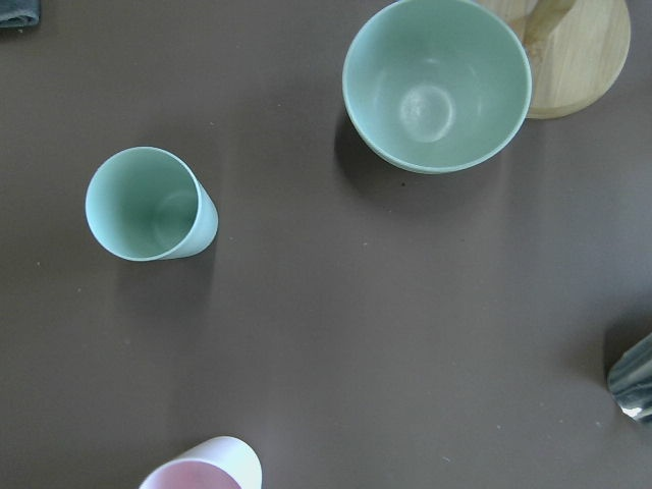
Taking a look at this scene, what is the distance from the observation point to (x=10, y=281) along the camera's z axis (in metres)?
0.39

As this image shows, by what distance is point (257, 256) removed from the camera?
385 millimetres

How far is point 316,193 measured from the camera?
0.39 metres

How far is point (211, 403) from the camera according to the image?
371 millimetres

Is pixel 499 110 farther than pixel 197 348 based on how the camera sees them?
No

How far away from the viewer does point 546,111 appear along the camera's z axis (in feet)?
1.25

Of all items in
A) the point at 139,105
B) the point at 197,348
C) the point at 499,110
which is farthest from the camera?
the point at 139,105

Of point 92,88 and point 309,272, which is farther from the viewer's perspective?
point 92,88

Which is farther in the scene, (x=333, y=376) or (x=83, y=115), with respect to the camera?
(x=83, y=115)

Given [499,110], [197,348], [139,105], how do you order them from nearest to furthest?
[499,110], [197,348], [139,105]

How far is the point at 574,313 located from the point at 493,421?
105 millimetres

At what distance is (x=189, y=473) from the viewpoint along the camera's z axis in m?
0.36

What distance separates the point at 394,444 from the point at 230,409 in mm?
130

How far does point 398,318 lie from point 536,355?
4.30 inches

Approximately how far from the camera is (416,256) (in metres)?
0.38

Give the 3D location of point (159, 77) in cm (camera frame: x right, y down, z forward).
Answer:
(-14.5, -14.3, 40.7)

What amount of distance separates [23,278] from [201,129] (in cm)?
19.2

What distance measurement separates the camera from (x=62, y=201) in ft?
1.30

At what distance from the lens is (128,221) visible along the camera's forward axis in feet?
1.17

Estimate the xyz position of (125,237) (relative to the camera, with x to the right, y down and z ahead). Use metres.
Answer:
(-0.146, -0.004, 0.340)

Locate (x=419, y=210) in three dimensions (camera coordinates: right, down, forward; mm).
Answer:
(75, -27, 384)

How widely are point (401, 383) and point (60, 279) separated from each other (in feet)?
0.95

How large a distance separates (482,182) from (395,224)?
7.9 cm
